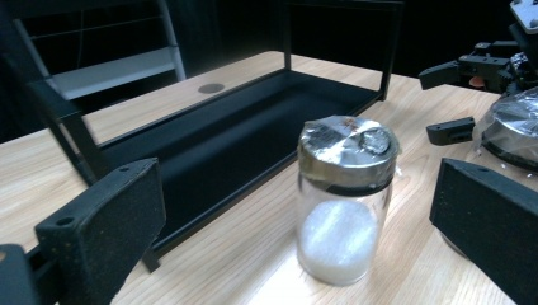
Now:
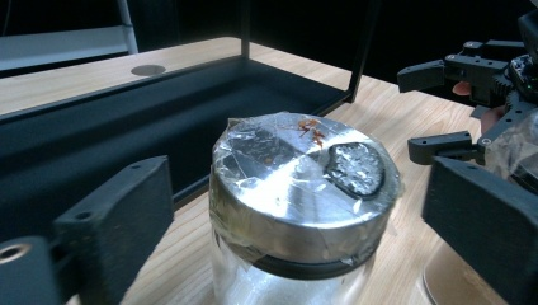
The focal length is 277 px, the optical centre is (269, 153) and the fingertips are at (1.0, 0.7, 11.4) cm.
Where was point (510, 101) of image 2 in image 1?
[509, 90]
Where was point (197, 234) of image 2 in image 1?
[274, 203]
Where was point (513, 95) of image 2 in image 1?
[511, 86]
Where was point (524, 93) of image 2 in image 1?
[519, 83]
